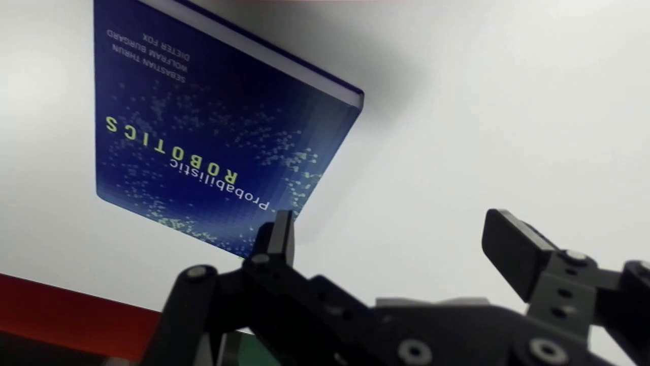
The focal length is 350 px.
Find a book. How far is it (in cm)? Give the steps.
Pixel: (202, 127)
Endpoints: (94, 74), (315, 187)
Apparent span = sqrt((315 - 94)**2 + (187 - 74)**2) = 248 px
Actual span ~ 20.2 cm
Distance = focal length * actual span / apparent span = 350 * 20.2 / 248 = 28.5 cm
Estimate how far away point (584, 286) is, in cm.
9.4
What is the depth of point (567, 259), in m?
0.112
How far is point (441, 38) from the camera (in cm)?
25.5
